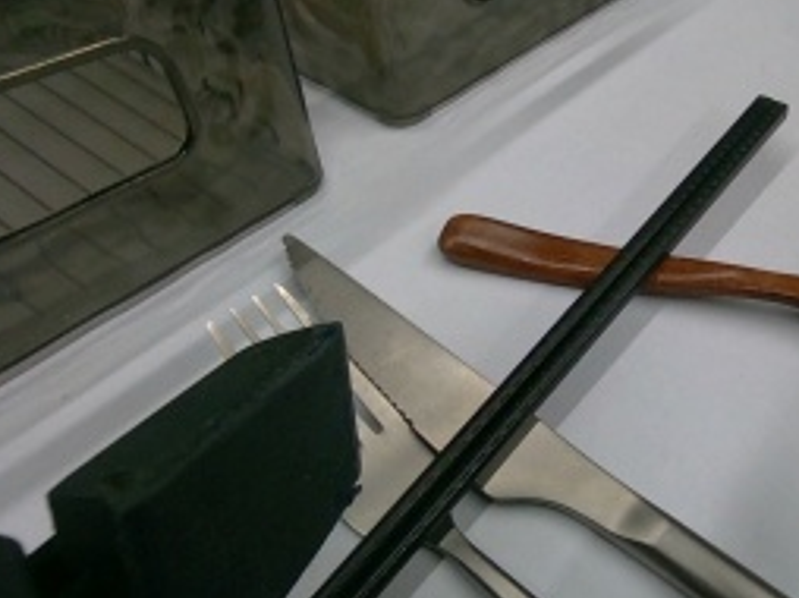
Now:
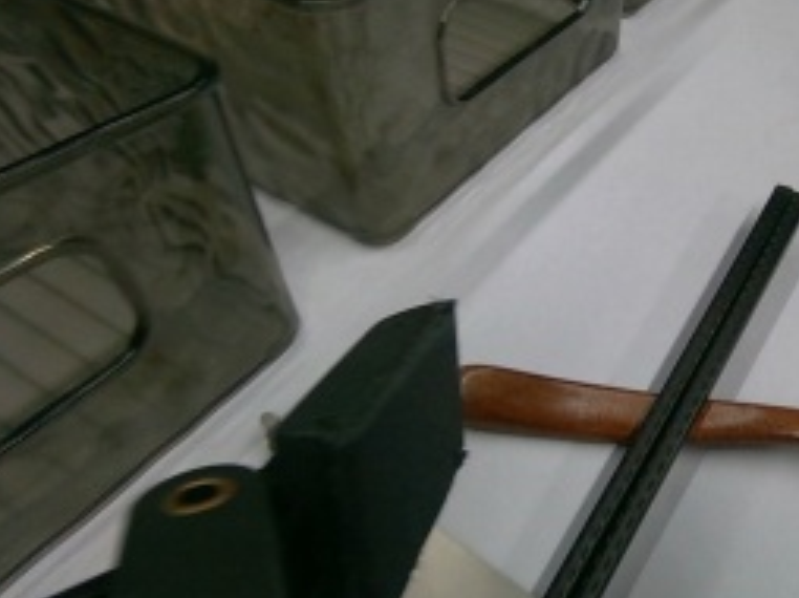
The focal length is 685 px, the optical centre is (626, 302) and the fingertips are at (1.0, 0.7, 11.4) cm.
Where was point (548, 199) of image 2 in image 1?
[553, 102]
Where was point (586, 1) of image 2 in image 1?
out of view
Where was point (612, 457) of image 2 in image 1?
[578, 296]
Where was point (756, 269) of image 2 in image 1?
[726, 161]
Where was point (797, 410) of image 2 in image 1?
[747, 267]
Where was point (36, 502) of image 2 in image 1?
[93, 280]
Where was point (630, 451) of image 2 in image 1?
[589, 289]
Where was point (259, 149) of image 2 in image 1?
[303, 33]
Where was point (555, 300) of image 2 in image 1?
[546, 178]
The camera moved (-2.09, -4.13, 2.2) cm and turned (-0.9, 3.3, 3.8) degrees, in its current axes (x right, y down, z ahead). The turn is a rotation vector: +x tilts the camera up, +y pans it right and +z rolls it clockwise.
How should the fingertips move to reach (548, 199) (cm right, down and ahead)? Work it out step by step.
In image 1: (553, 102)
Lens distortion: small
Corrected for the turn = (553, 102) rotated by (0.9, -3.3, -3.8) degrees = (499, 95)
Disparity in y = 95 - 199 = -104 px
Pixels from centre = 95 - 302 = -207 px
Depth = (focal length * move down - pixels from centre * move ahead) / disparity = (685 * (-4.13) - (-207) * 2.2) / (-104) = (-2829.05 - (-455.4)) / (-104) = -2373.65 / (-104) = 22.8 cm
Right of the camera = (x - centre x) * depth / focal length = (548 - 626) * 22.8 / 685 = -2.6 cm
Down from the camera = (y - centre y) * depth / focal length = (199 - 302) * 22.8 / 685 = -3.4 cm
Offset = (right, down, depth) - fingertips = (-2.6, -3.4, 22.8) - (1.0, 0.7, 11.4) = (-3.6, -4.1, 11.4) cm
Between the fingers? no
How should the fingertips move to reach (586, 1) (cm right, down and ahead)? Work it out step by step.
In image 1: out of view, so can't triangulate
Depth ≈ 24.9 cm
Right of the camera = (x - centre x) * depth / focal length = (586 - 626) * 24.9 / 685 = -1.5 cm
Down from the camera = (y - centre y) * depth / focal length = (1 - 302) * 24.9 / 685 = -10.9 cm
Offset = (right, down, depth) - fingertips = (-1.5, -10.9, 24.9) - (1.0, 0.7, 11.4) = (-2.5, -11.6, 13.5) cm
Between the fingers? no
